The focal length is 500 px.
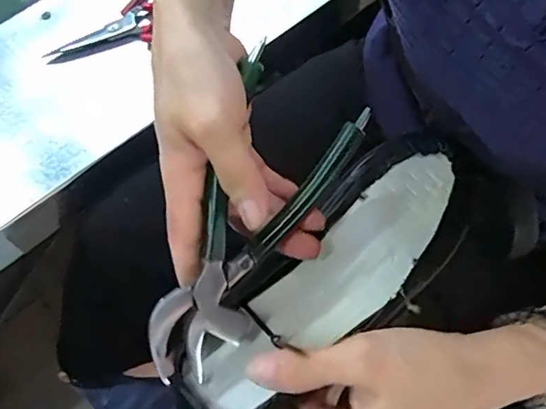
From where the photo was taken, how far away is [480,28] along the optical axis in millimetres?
218

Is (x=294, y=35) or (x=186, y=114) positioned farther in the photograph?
(x=294, y=35)

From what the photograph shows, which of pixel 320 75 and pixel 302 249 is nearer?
pixel 302 249

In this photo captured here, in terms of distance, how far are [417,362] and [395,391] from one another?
0.02 metres

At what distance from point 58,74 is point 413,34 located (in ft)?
1.37

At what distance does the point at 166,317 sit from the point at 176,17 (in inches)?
6.18

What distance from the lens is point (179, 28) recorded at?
25.1 cm

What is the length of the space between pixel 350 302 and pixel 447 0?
172mm

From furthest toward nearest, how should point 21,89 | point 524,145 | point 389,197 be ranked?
point 21,89
point 389,197
point 524,145

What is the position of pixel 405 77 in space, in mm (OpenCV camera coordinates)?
(117, -112, 440)

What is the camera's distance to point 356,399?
240 millimetres

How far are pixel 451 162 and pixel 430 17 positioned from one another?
13.2cm

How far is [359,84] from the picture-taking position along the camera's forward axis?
1.845 ft

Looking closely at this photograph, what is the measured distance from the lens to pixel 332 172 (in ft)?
0.98

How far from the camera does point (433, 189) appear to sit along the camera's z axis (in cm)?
33.6

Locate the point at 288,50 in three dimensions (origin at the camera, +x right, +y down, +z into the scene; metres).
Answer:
(0.017, -0.168, 0.544)

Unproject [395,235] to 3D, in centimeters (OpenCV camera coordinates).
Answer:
(7.7, 1.9, 31.4)

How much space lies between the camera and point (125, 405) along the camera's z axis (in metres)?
0.89

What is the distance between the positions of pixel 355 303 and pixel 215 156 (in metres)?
0.13

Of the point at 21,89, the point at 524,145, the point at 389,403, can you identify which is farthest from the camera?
the point at 21,89

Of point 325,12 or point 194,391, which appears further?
point 325,12

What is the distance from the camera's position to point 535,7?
0.644 ft

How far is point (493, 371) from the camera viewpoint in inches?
9.15
